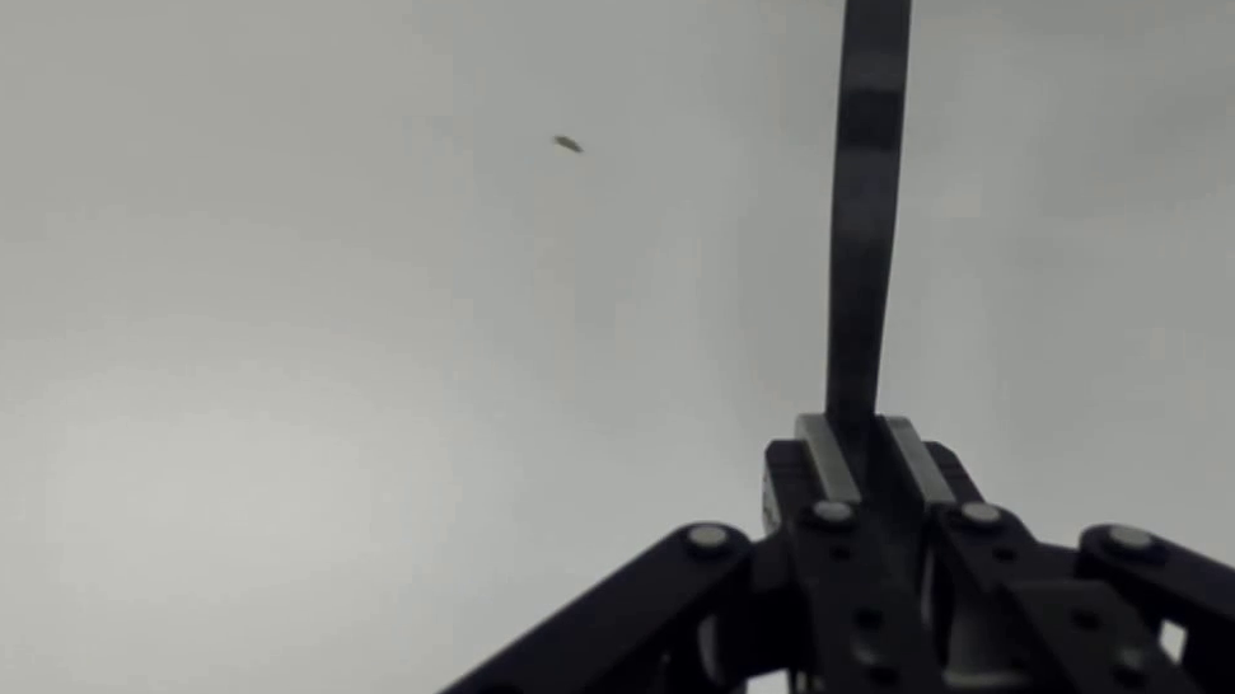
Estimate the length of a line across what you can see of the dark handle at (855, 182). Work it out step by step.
Real size: about 1.1 cm
Edges: (833, 181), (898, 185)
Apparent size = sqrt((898 - 833)^2 + (185 - 181)^2) = 65 px
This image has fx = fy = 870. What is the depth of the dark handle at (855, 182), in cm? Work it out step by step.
Depth = focal length * real size / apparent size = 870 * 1.1 / 65 = 14.7 cm
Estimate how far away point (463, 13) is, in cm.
22.1
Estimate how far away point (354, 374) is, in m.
0.264
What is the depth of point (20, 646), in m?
0.333
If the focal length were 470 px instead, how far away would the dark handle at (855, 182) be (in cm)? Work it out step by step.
Depth = focal length * real size / apparent size = 470 * 1.1 / 65 = 8.0 cm
